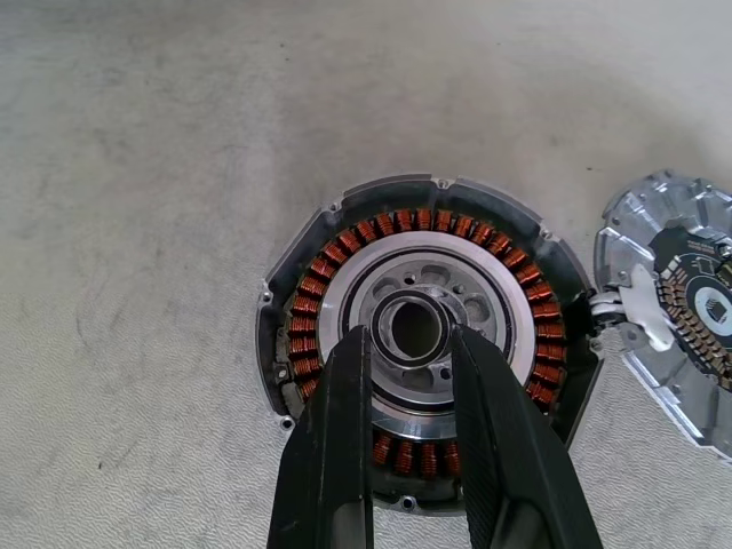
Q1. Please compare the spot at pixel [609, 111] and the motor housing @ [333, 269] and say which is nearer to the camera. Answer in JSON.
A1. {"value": "motor housing @ [333, 269]"}

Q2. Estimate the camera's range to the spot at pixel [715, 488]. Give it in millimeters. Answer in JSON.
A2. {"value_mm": 128}

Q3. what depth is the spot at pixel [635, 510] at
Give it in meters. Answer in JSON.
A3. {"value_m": 0.126}

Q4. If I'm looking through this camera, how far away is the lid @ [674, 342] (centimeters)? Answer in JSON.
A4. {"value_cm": 11.9}

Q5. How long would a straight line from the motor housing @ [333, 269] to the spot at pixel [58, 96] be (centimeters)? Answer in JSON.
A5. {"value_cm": 15.8}

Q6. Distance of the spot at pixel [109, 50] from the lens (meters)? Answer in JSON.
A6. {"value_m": 0.200}

